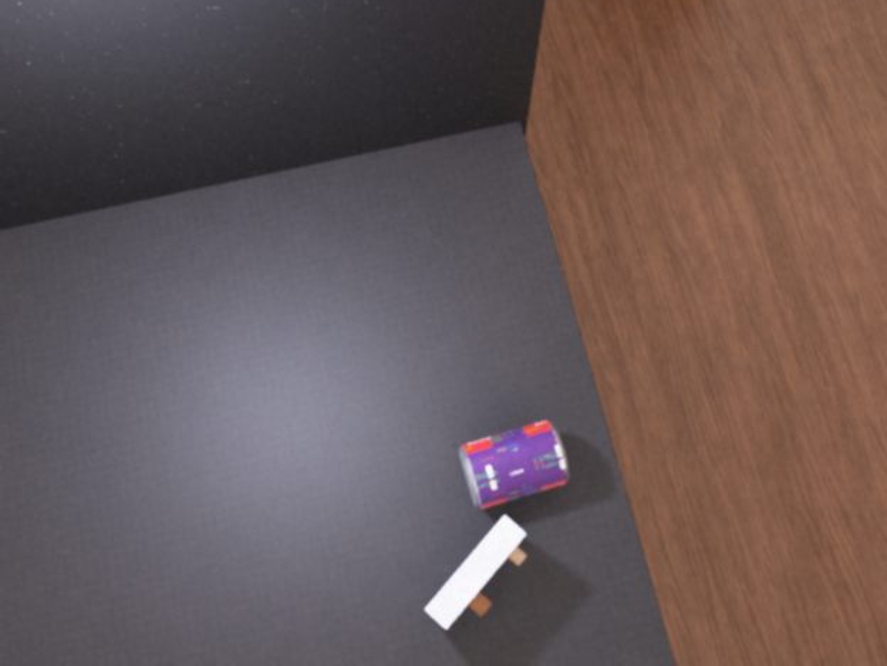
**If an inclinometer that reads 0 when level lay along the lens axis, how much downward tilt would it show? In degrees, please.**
approx. 73 degrees

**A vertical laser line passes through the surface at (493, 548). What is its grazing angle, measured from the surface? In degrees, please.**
approx. 90 degrees

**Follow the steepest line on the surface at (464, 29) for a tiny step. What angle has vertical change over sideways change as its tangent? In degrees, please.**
approx. 90 degrees

